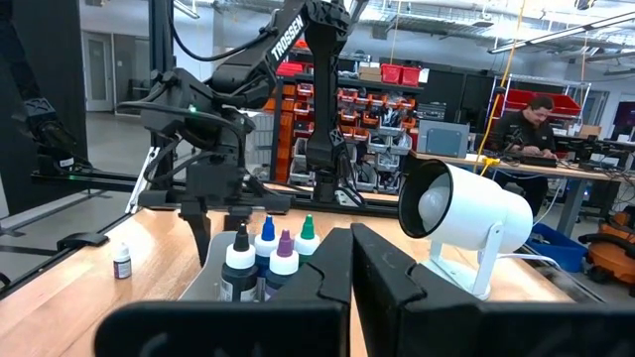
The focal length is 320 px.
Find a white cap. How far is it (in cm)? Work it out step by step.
Position in the image: (239, 259)
Edges: (226, 256), (254, 257)
Size in pixels = sqrt((254 - 226)**2 + (257 - 256)**2) = 28 px
Actual size ~ 2.6 cm
Depth = focal length * actual size / size in pixels = 320 * 2.6 / 28 = 29.7 cm
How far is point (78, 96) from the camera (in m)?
2.59
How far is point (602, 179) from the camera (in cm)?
244.8
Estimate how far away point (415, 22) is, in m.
4.54
